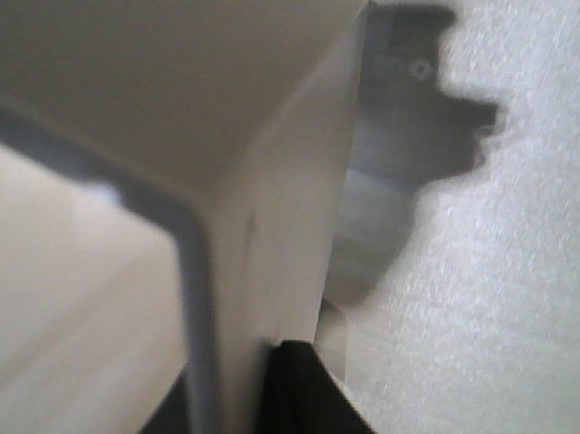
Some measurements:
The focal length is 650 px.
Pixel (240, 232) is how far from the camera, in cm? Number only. 7.1
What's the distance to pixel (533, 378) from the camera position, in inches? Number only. 27.5
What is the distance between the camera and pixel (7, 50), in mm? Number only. 71
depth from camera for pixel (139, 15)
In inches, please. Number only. 3.9
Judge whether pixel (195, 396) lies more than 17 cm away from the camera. no
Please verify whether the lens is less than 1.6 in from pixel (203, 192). no
